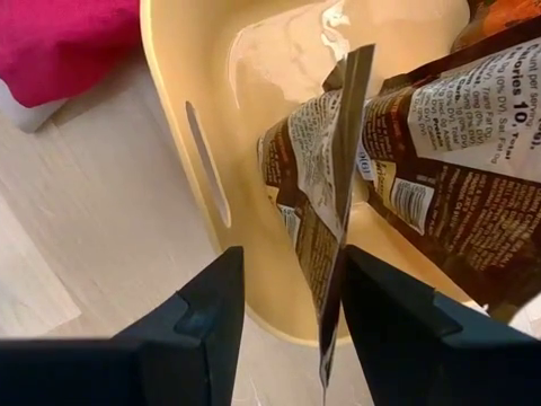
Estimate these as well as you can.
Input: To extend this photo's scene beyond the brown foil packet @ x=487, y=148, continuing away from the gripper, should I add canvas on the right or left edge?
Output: right
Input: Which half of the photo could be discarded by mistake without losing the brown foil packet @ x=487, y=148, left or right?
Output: left
